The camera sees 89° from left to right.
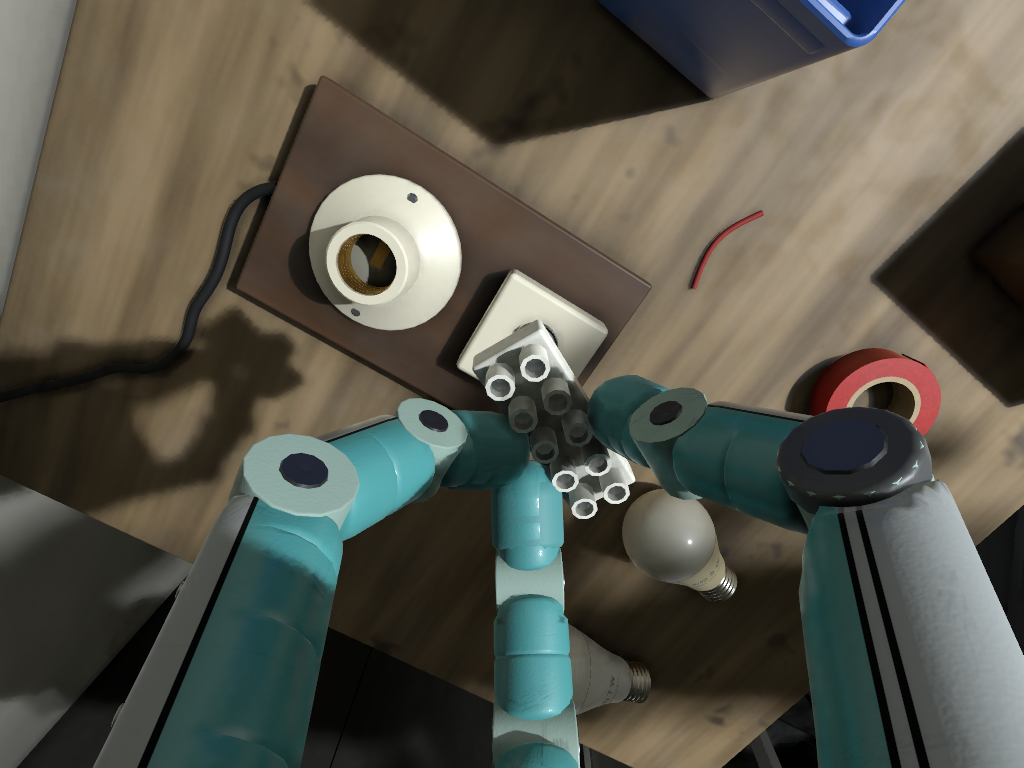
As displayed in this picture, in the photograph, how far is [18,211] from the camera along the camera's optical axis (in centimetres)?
29.1

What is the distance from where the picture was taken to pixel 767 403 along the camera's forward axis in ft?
1.038

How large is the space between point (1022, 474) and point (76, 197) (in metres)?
0.584

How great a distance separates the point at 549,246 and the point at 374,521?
0.209 metres

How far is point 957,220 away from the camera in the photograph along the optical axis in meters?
0.276

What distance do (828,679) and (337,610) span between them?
15.55 inches

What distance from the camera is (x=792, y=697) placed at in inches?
15.77

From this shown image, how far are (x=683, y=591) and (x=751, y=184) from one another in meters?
0.268

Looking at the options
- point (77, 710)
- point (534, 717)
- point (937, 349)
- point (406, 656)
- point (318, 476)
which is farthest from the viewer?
point (77, 710)

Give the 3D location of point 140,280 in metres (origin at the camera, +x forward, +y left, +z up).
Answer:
(0.304, 0.216, 0.060)

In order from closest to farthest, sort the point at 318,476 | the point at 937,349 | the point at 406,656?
the point at 318,476, the point at 937,349, the point at 406,656

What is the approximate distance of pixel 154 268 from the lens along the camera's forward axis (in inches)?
11.85

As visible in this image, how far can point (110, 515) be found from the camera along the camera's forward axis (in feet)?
1.193

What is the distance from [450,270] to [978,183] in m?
0.276

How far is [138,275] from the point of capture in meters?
0.303

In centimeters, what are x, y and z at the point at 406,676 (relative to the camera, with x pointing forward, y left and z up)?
(127.4, 25.7, -71.4)

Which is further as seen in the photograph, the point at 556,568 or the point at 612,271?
the point at 612,271

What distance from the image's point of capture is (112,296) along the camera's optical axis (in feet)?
1.009

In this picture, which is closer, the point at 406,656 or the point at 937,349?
the point at 937,349

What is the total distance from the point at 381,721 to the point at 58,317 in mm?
1147

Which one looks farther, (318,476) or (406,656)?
(406,656)

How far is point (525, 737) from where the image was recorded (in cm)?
10.7

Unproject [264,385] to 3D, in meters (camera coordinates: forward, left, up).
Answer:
(0.324, 0.154, -0.001)
